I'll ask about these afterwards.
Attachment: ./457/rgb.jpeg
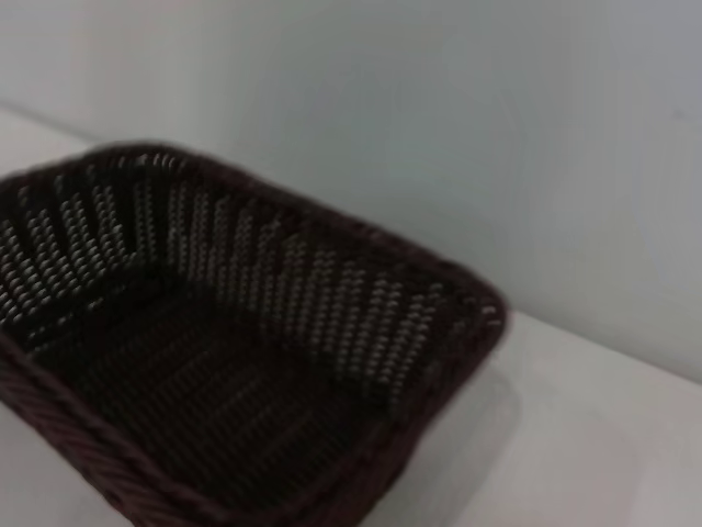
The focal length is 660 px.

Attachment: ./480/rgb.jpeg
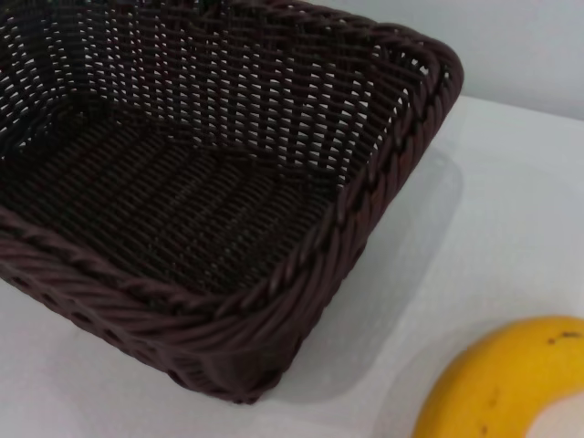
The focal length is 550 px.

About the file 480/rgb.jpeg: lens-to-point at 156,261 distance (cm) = 31.3
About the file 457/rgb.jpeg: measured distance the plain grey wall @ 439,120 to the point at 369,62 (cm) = 6.2
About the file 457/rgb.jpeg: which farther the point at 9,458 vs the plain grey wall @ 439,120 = plain grey wall @ 439,120
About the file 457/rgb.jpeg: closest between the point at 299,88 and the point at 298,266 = point at 298,266
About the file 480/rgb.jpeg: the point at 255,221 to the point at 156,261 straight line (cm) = 6.2
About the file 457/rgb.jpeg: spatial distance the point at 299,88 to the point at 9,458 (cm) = 30.6
